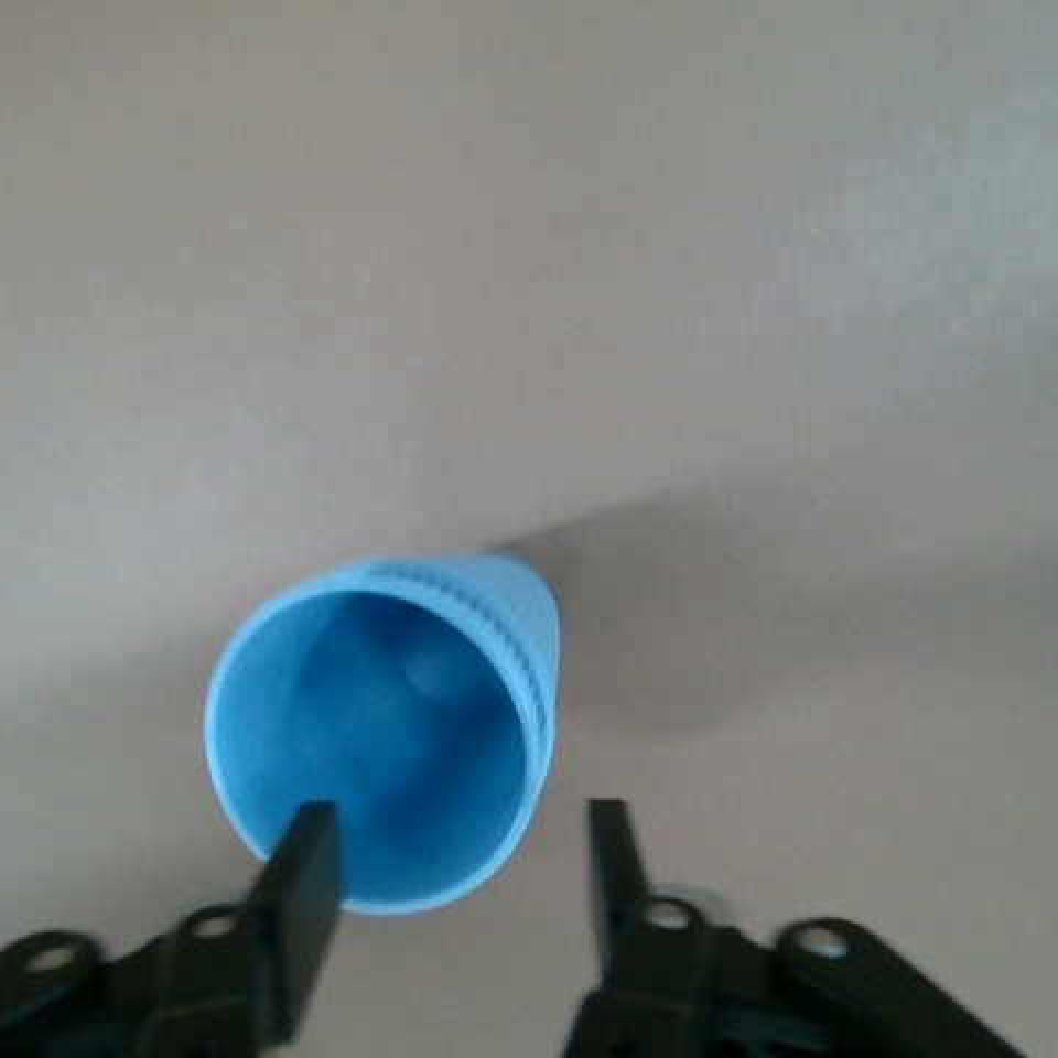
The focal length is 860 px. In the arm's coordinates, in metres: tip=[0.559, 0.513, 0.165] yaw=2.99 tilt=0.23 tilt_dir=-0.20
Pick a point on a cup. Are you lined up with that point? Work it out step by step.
Cup: pixel (386, 693)
Where the gripper would land: (549, 701)
Error right in the image ≈ -0.057 m
Error up in the image ≈ -0.005 m
Image right, in the arm's axes = (cos(yaw), sin(yaw)) = (cos(2.99), sin(2.99)) = (-0.989, 0.151)
Image up, in the arm's axes = (-sin(yaw), cos(yaw)) = (-0.151, -0.989)
Move = error right · image right + error up · image up = -0.057 · (-0.989, 0.151) + (-0.005) · (-0.151, -0.989) = (0.057, -0.004) m
New position = tip + move = (0.559, 0.513) + (0.057, -0.004) = (0.616, 0.509) m
Length of the move = √(0.057² + (-0.004)²) = 0.057 m
Lined up (within 0.02 m)? 0.057 ≥ 0.02, so no
